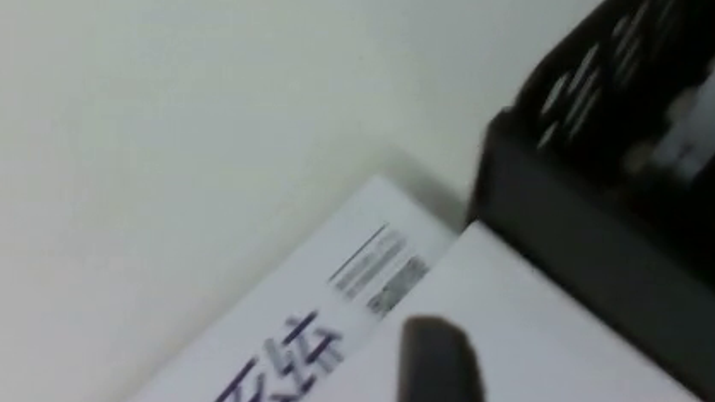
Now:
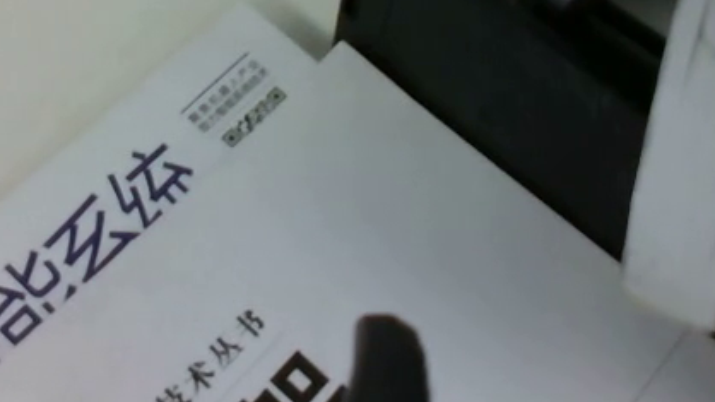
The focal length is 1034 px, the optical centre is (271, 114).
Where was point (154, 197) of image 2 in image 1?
[308, 362]
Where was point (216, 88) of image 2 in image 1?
[359, 257]
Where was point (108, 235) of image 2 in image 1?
[268, 397]
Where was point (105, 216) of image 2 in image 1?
[265, 379]
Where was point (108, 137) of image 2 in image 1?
[266, 304]
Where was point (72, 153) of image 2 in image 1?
[235, 317]
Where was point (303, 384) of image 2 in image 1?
out of view
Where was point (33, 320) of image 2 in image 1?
out of view
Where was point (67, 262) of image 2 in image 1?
out of view
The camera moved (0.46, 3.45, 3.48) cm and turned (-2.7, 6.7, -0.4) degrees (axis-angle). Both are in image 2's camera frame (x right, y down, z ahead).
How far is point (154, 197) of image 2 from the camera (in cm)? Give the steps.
In image 1: (308, 362)
Lens distortion: small
Corrected for the turn = (308, 362) rotated by (2.7, -6.7, 0.4) degrees = (186, 311)
Disparity in y = 311 − 197 = 114 px
Pixels from centre = 311 − 114 = 197 px
Depth = (focal length × move down − pixels from centre × move ahead) / disparity = (1034 × 3.45 − 197 × 3.48) / 114 = (3567.3 − 685.56) / 114 = 2881.74 / 114 = 25.3 cm
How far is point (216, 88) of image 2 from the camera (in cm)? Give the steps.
In image 1: (359, 257)
Lens distortion: small
Corrected for the turn = (359, 257) rotated by (2.7, -6.7, 0.4) degrees = (237, 207)
Disparity in y = 207 − 88 = 119 px
Pixels from centre = 207 − 114 = 93 px
Depth = (focal length × move down − pixels from centre × move ahead) / disparity = (1034 × 3.45 − 93 × 3.48) / 119 = (3567.3 − 323.64) / 119 = 3243.66 / 119 = 27.3 cm
